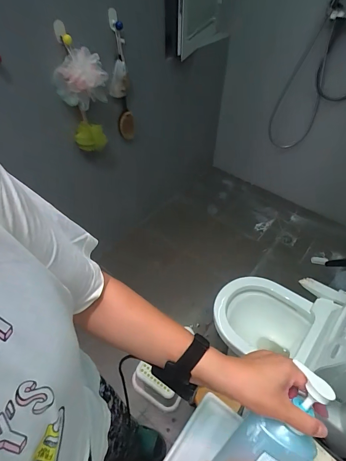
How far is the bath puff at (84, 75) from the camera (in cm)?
103.6
